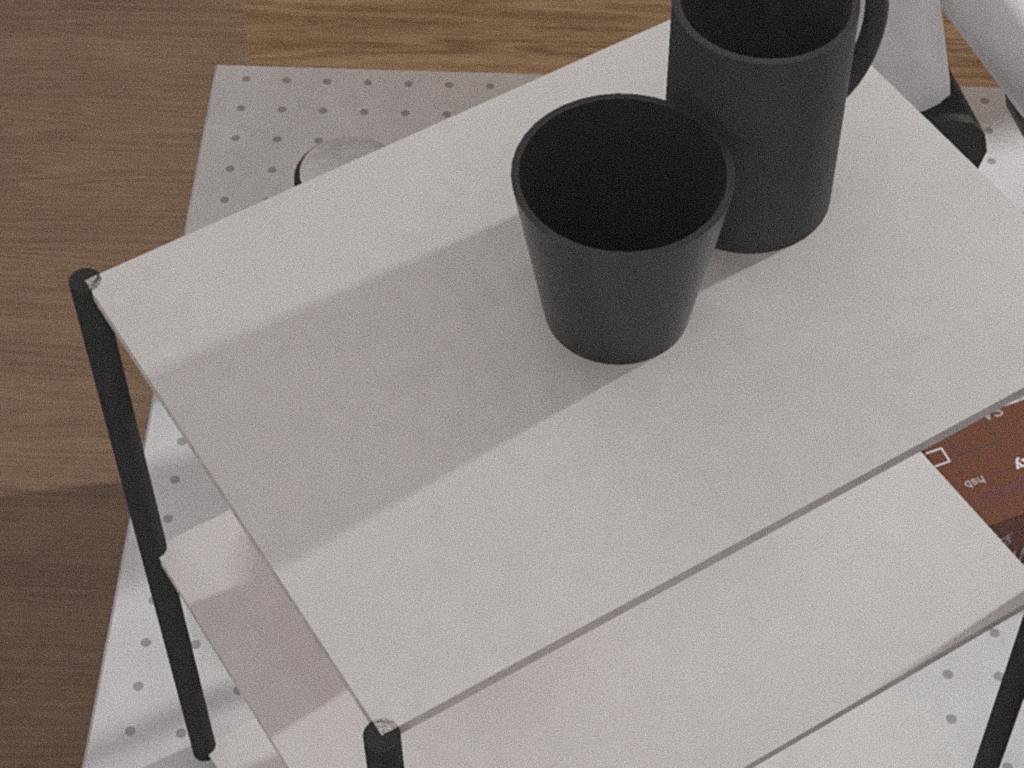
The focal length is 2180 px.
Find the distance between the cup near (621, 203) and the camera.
0.89 metres
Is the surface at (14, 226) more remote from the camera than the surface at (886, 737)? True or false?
true
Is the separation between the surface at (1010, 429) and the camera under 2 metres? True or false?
true
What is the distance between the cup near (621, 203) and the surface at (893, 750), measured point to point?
0.46 metres
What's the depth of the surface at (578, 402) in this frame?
0.86 metres
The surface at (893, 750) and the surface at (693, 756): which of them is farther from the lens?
the surface at (893, 750)
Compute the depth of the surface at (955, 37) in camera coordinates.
1.71 metres
